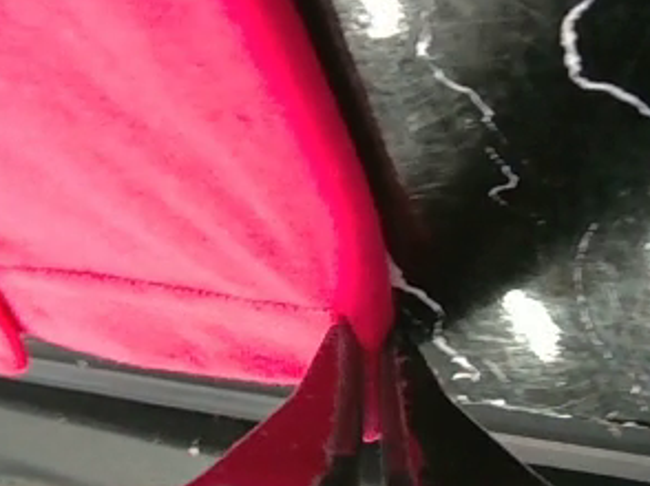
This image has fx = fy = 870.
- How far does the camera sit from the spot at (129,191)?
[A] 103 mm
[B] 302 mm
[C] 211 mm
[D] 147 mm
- D
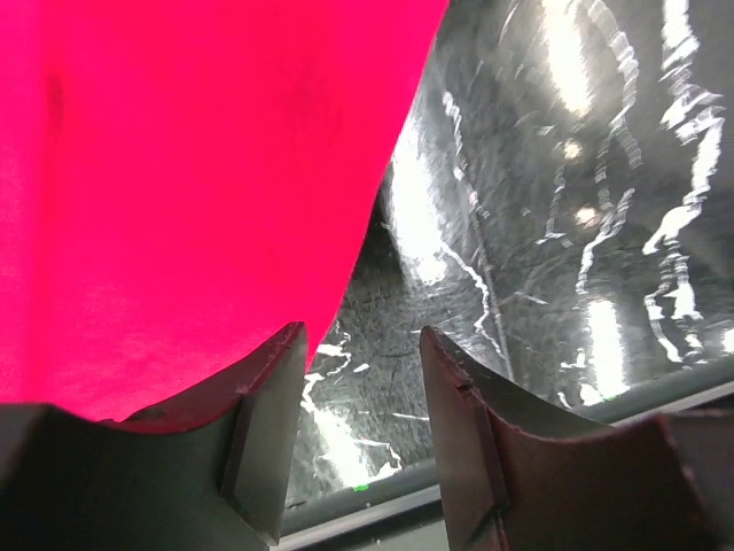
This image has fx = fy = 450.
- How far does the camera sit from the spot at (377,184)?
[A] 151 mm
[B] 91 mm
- A
